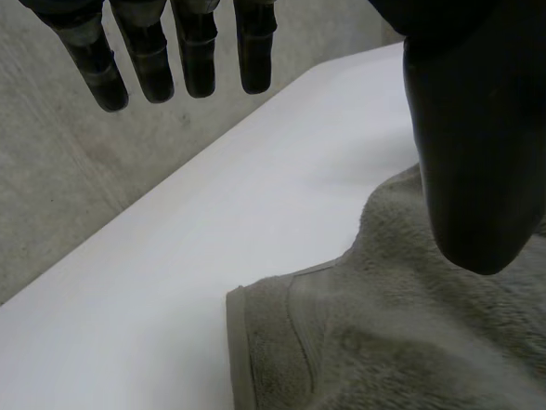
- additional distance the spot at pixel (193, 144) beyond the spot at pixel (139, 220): 6 inches
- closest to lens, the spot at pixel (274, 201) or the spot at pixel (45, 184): the spot at pixel (274, 201)
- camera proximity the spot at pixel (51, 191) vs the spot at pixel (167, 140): the spot at pixel (51, 191)
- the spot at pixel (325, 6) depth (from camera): 40 inches
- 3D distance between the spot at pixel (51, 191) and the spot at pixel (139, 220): 6 inches
